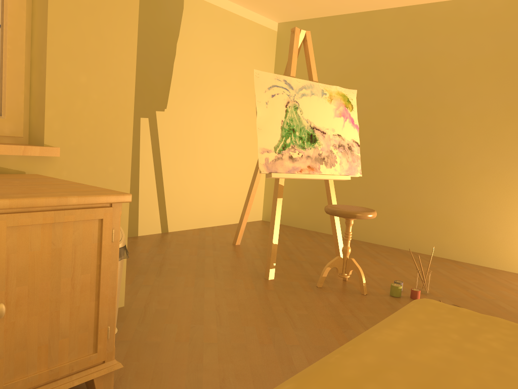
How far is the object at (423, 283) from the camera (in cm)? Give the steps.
Endpoints: (430, 271), (428, 293)
Real size ≈ 15.7 cm
Size in pixels = √((430 - 428)² + (293 - 271)²) = 22 px
Focal length ≈ 450 px
Distance from the camera = focal length · real size / size in pixels = 450 · 15.7 / 22 = 321.1 cm
